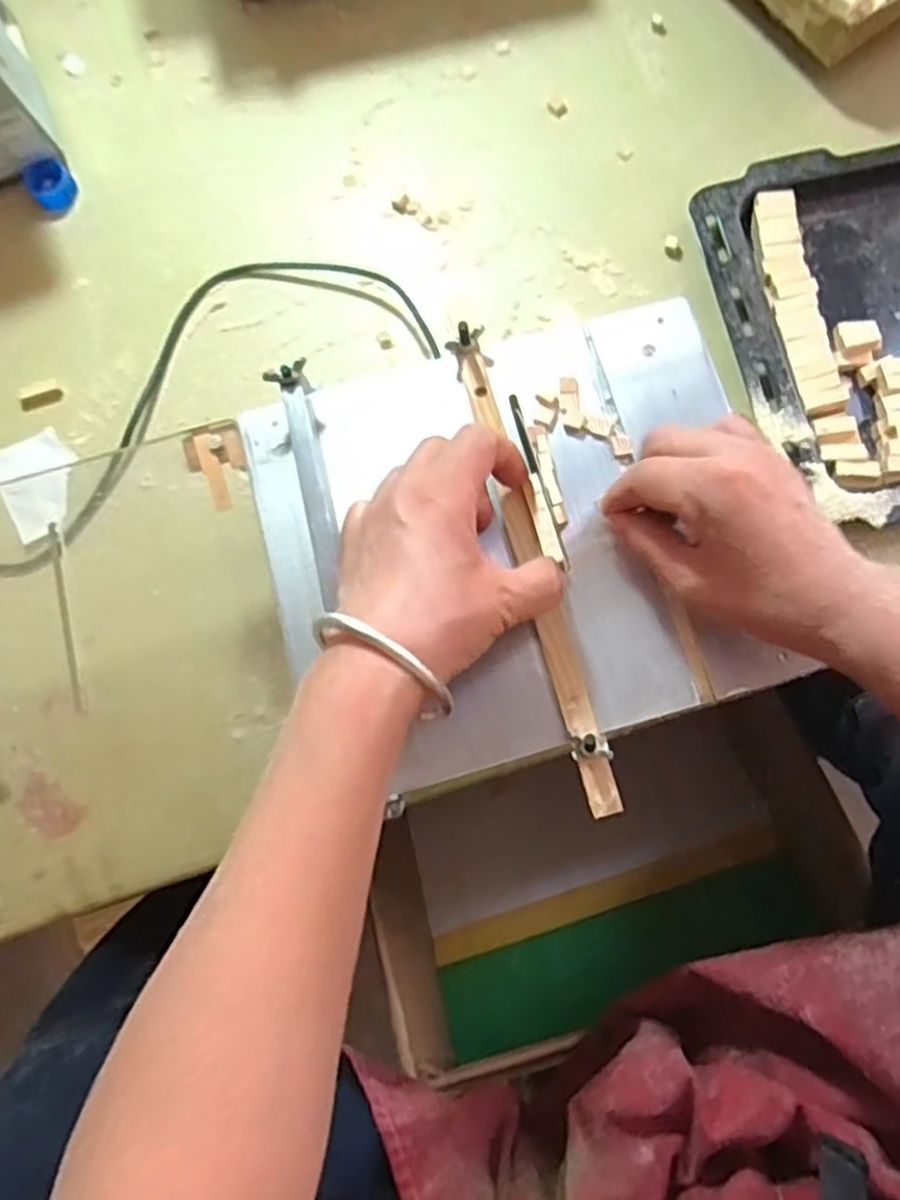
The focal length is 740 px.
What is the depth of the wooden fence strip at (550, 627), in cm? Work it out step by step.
Edge pixels: (467, 324), (615, 816)
Actual span ≈ 26.9 cm
Span in the image = √((615 - 467)² + (816 - 324)²) = 514 px
Distance = focal length · actual span / span in the image = 740 · 26.9 / 514 = 38.7 cm
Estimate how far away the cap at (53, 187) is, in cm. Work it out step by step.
Edge pixels: (31, 162), (67, 214)
Actual span ≈ 4.7 cm
Span in the image = √((67 - 31)² + (214 - 162)²) = 63 px
Distance = focal length · actual span / span in the image = 740 · 4.7 / 63 = 55.2 cm
